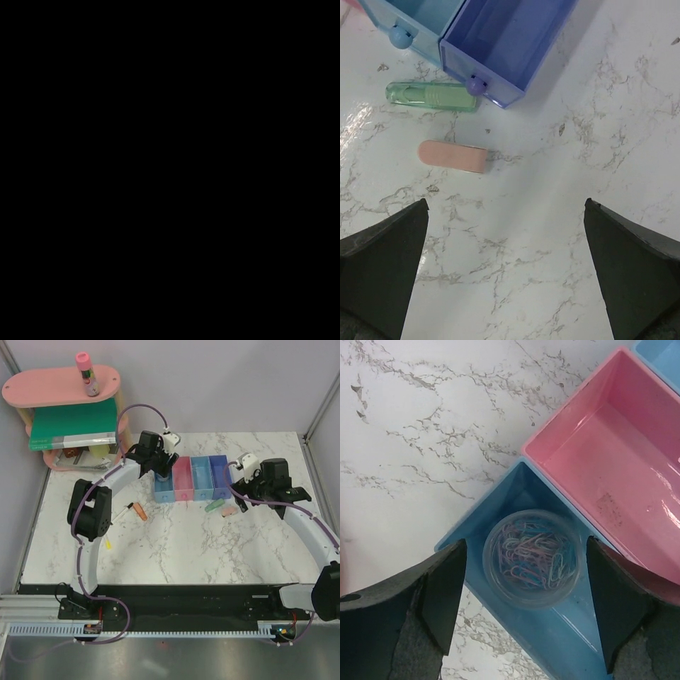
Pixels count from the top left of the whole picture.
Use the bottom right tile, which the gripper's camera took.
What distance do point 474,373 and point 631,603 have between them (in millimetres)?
213

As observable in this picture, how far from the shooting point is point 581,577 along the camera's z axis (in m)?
0.21

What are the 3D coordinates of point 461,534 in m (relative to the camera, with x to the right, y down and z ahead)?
(-0.029, 0.015, 0.173)

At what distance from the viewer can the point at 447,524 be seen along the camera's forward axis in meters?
0.23

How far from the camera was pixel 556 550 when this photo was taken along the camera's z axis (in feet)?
0.56

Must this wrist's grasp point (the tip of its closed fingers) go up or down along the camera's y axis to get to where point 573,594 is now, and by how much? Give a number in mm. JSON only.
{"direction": "down", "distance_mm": 46}

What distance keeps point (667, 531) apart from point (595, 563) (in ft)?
0.33

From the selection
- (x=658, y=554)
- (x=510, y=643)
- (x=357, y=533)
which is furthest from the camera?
(x=357, y=533)

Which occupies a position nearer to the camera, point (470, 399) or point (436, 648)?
point (436, 648)

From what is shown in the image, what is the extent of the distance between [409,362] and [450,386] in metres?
0.04

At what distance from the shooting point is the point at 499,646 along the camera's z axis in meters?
0.23

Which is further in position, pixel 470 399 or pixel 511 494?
pixel 470 399

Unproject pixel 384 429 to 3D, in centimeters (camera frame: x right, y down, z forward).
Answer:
(-10.8, -7.0, 24.6)

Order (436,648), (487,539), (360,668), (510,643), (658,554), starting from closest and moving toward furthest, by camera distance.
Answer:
(360,668) < (436,648) < (487,539) < (658,554) < (510,643)

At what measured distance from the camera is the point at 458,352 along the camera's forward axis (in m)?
0.23

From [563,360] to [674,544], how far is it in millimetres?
162

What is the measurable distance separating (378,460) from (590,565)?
0.20 m

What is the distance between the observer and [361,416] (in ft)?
0.82

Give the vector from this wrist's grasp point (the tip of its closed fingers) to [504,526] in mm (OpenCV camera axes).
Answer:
(-12, -9, 23)

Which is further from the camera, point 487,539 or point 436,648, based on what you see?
point 487,539

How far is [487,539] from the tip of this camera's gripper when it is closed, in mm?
33

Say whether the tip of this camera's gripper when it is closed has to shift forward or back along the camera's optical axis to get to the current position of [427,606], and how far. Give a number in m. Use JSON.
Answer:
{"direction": "back", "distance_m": 0.053}

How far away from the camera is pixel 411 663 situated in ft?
0.27

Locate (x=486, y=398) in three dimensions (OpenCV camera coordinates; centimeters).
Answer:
(-1.9, -9.0, 22.6)

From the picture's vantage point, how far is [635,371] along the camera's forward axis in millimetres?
137

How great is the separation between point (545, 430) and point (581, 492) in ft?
0.24

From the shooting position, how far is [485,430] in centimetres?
22.7
